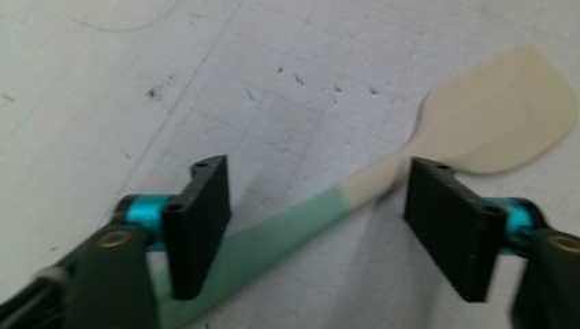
nearer of the point at (96, 207) and the point at (56, 50): the point at (96, 207)
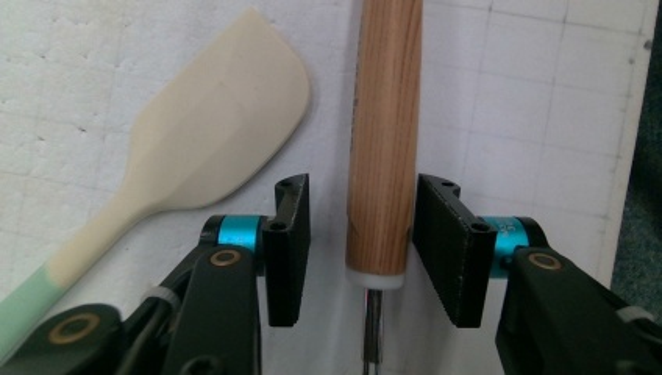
nearer of the point at (167, 97) and the point at (163, 324): the point at (163, 324)
